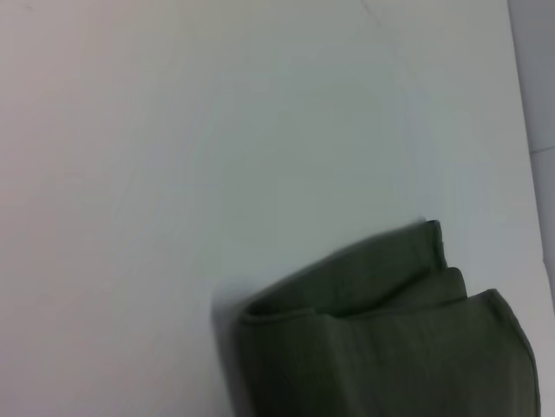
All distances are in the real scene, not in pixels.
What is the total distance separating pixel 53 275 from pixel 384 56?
0.986 feet

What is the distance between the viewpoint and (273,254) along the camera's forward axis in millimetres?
208

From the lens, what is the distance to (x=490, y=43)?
74.5cm

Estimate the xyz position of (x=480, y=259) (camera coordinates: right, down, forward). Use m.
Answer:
(0.184, 0.042, 0.467)

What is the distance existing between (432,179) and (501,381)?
15.9cm

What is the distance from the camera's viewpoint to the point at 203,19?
0.204 metres

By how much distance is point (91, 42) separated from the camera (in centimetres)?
15.4

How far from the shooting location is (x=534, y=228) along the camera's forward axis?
2.464 feet

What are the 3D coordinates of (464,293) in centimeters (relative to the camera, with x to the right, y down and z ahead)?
(12.2, 5.1, 33.5)

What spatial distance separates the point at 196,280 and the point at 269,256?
0.142 ft

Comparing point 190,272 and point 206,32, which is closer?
point 190,272

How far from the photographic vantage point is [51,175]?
0.134 meters

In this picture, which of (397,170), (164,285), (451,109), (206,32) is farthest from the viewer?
(451,109)

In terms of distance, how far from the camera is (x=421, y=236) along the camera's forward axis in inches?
13.26

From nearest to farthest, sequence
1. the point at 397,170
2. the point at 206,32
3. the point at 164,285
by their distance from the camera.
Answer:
the point at 164,285 < the point at 206,32 < the point at 397,170

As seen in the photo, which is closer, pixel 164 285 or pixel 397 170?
pixel 164 285

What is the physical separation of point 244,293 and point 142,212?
5.2 cm

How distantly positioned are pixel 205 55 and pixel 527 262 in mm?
575

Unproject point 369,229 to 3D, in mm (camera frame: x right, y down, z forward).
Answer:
(54, 10, 289)

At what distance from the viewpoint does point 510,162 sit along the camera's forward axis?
27.22 inches

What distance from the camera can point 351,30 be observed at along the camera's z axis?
12.91 inches

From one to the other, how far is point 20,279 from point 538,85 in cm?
92.9
